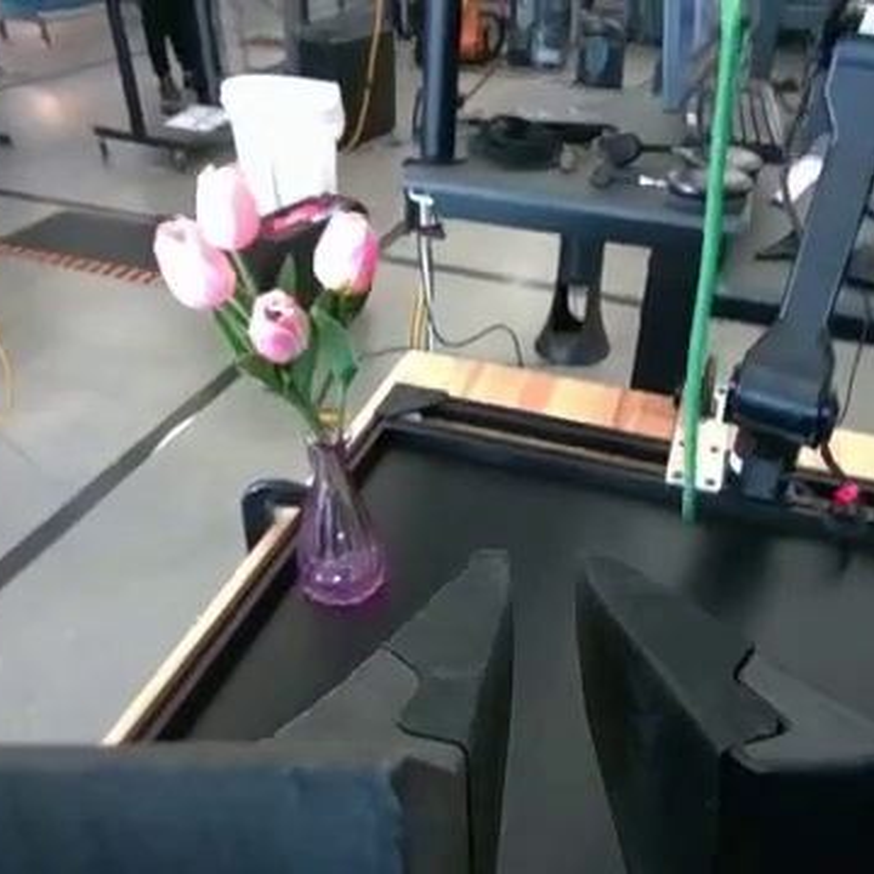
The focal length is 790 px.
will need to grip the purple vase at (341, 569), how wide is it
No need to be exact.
roughly 5 cm

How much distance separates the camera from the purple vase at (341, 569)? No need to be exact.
roughly 60 cm

